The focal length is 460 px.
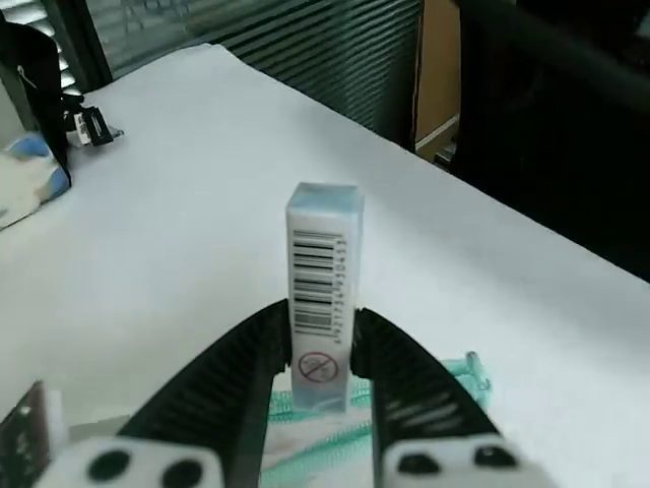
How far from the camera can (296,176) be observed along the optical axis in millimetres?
522

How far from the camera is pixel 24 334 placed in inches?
15.37

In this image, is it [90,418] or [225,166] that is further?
[225,166]

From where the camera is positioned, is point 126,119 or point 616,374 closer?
point 616,374

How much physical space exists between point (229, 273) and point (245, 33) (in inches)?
22.81

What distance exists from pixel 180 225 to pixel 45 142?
152 millimetres

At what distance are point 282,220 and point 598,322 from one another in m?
0.314

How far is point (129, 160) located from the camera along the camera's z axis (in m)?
0.536

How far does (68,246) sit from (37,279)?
42 mm

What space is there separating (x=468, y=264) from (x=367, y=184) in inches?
5.74

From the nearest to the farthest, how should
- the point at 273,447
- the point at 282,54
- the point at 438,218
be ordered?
the point at 273,447 → the point at 438,218 → the point at 282,54

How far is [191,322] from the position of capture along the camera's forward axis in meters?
0.401

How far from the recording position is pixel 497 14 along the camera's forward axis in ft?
1.453

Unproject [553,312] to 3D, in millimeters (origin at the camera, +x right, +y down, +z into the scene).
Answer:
(198, 62, 418)

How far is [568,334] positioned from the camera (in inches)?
15.91

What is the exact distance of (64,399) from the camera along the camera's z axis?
358 mm

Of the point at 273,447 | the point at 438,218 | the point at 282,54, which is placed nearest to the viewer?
the point at 273,447

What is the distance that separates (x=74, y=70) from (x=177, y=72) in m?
0.134

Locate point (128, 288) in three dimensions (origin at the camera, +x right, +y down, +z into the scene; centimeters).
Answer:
(-19.0, 4.0, 42.2)

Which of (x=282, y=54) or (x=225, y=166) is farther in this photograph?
(x=282, y=54)

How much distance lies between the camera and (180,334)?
39.4 centimetres

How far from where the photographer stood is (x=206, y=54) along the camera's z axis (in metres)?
0.696

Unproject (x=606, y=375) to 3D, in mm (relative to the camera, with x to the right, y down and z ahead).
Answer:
(225, 109, 381)
